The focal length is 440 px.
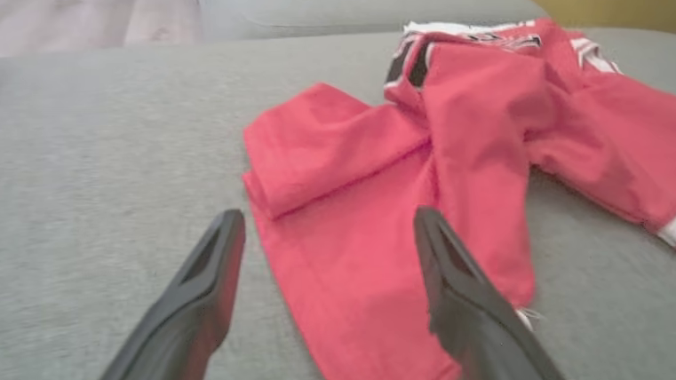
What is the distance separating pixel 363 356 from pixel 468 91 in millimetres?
137

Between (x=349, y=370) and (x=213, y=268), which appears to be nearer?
(x=213, y=268)

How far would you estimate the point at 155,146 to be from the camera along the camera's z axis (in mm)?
245

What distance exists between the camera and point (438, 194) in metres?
0.21

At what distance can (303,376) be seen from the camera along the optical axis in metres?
0.16

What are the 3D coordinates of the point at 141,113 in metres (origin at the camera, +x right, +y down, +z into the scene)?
(-0.126, -0.049, 0.275)

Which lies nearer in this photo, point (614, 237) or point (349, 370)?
point (349, 370)

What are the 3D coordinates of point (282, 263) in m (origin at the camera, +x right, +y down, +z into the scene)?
(-0.024, 0.031, 0.186)

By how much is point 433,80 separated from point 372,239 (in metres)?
0.10

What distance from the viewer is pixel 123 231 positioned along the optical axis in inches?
7.65

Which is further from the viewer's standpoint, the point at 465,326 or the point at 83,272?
the point at 83,272

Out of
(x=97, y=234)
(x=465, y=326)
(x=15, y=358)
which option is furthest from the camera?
(x=97, y=234)

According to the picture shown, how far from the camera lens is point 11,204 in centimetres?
20.2

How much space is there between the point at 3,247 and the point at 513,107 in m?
0.24

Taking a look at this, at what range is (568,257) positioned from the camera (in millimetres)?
208

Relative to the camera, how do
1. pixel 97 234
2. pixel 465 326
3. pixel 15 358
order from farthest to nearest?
pixel 97 234 → pixel 15 358 → pixel 465 326

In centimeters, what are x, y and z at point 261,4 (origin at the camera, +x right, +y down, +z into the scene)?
(-11.3, -27.6, 64.0)

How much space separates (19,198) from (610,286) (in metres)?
0.28

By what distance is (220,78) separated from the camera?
0.32 meters

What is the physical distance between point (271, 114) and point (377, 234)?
90 millimetres

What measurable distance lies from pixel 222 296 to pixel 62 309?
120 millimetres

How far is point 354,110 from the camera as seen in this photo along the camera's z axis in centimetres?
23.3

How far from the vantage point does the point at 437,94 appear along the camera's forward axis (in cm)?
22.5
